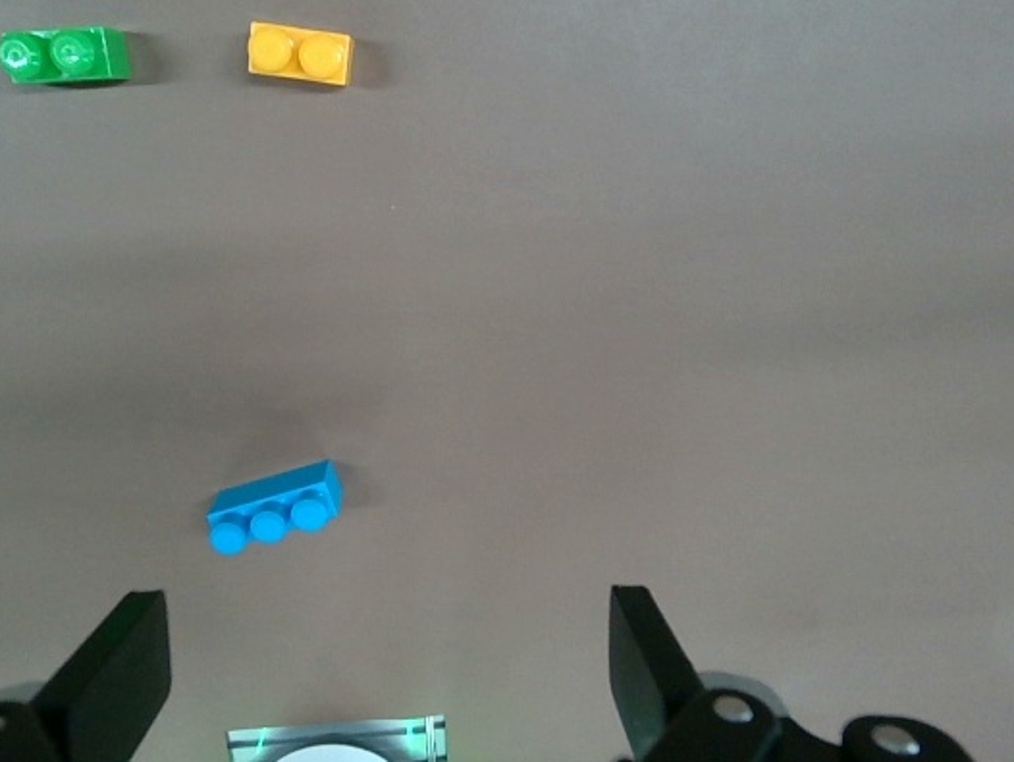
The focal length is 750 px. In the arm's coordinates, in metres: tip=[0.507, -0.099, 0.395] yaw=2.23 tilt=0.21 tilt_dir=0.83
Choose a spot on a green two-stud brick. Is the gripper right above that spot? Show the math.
Green two-stud brick: pixel (60, 54)
Where the gripper would land: (404, 243)
Offset right in the image ≈ -0.206 m
Offset up in the image ≈ 0.133 m
Image right, in the arm's axes = (cos(yaw), sin(yaw)) = (cos(2.23), sin(2.23)) = (-0.612, 0.790)
Image up, in the arm's axes = (-sin(yaw), cos(yaw)) = (-0.790, -0.612)
Move = offset right × image right + offset up × image up = -0.206 × (-0.612, 0.790) + 0.133 × (-0.790, -0.612) = (0.021, -0.244) m
New position = tip + move = (0.507, -0.099) + (0.021, -0.244) = (0.528, -0.343) m
Length of the move = √(0.021² + (-0.244)²) = 0.245 m
Lined up (within 0.02 m)? 0.245 ≥ 0.02, so no
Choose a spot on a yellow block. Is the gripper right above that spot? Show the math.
Yellow block: pixel (299, 53)
Where the gripper would land: (404, 243)
Offset right in the image ≈ -0.062 m
Offset up in the image ≈ 0.131 m
Image right, in the arm's axes = (cos(yaw), sin(yaw)) = (cos(2.23), sin(2.23)) = (-0.612, 0.790)
Image up, in the arm's axes = (-sin(yaw), cos(yaw)) = (-0.790, -0.612)
Move = offset right × image right + offset up × image up = -0.062 × (-0.612, 0.790) + 0.131 × (-0.790, -0.612) = (-0.066, -0.129) m
New position = tip + move = (0.507, -0.099) + (-0.066, -0.129) = (0.441, -0.228) m
Length of the move = √((-0.066)² + (-0.129)²) = 0.145 m
Lined up (within 0.02 m)? 0.145 ≥ 0.02, so no
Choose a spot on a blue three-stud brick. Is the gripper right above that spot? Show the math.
Blue three-stud brick: pixel (272, 506)
Where the gripper would land: (404, 243)
Offset right in the image ≈ -0.104 m
Offset up in the image ≈ -0.186 m
Image right, in the arm's axes = (cos(yaw), sin(yaw)) = (cos(2.23), sin(2.23)) = (-0.612, 0.790)
Image up, in the arm's axes = (-sin(yaw), cos(yaw)) = (-0.790, -0.612)
Move = offset right × image right + offset up × image up = -0.104 × (-0.612, 0.790) + (-0.186) × (-0.790, -0.612) = (0.211, 0.032) m
New position = tip + move = (0.507, -0.099) + (0.211, 0.032) = (0.718, -0.067) m
Length of the move = √(0.211² + 0.032²) = 0.213 m
Lined up (within 0.02 m)? 0.213 ≥ 0.02, so no
